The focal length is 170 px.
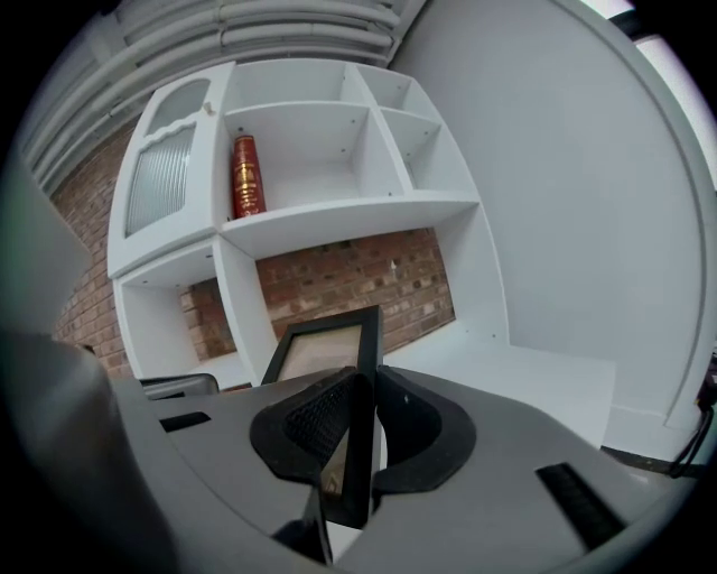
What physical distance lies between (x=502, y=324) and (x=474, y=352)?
0.457ft

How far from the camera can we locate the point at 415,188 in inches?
26.04

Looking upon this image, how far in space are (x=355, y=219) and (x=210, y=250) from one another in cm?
31.4

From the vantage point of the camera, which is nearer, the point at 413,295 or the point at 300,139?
the point at 300,139

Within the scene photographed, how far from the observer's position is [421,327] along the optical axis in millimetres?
708

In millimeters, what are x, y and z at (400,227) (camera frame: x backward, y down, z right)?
(-568, -212, 124)

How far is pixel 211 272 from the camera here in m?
0.356

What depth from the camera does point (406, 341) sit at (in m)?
0.679

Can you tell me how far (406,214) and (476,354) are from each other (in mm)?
521

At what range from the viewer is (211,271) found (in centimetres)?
34.8

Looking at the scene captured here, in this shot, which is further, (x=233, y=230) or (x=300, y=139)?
(x=300, y=139)

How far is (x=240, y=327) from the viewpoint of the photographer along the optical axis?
242 mm

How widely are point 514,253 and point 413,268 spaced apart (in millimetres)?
385

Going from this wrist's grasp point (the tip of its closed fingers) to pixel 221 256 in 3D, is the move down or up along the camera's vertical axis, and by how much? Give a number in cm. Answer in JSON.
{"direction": "up", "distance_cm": 10.5}

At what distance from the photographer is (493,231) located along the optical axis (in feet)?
1.466

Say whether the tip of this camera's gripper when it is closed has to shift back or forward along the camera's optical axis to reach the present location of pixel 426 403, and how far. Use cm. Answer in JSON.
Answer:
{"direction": "back", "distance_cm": 4.5}

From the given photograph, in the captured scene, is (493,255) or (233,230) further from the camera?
(493,255)

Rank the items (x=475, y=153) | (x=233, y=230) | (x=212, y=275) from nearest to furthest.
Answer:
(x=233, y=230) → (x=212, y=275) → (x=475, y=153)

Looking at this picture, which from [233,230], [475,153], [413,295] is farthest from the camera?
[413,295]

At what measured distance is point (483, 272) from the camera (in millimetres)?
519

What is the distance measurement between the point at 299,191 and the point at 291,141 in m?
0.160

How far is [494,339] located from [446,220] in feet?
1.605

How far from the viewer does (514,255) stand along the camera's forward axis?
40.4cm

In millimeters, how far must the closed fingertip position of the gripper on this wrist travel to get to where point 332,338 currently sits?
44

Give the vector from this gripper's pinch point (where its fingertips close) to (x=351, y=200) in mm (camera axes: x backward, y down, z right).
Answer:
(-204, -225, -21)

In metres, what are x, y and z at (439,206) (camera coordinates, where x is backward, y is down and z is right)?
(-0.437, -0.232, 0.214)

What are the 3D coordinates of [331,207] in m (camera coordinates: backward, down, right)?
(-0.296, -0.149, -0.064)
